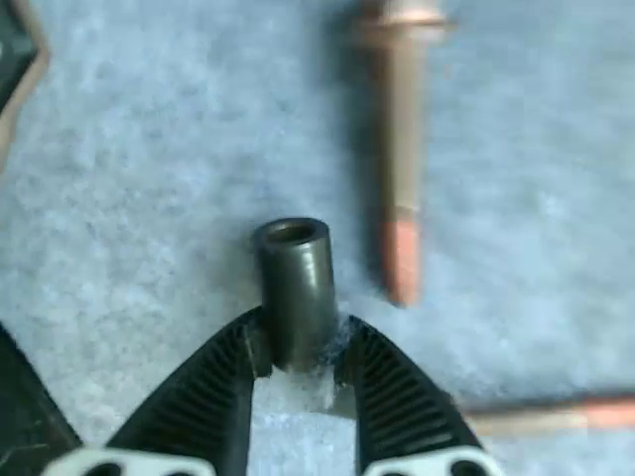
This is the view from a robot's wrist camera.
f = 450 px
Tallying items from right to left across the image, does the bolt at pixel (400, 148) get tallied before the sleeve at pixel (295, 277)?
Yes.
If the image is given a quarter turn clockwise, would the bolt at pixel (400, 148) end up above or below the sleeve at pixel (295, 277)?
Below.
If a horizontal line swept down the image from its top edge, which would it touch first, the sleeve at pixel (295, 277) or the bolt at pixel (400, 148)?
The bolt.
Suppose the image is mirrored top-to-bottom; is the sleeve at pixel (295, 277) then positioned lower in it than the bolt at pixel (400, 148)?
No.
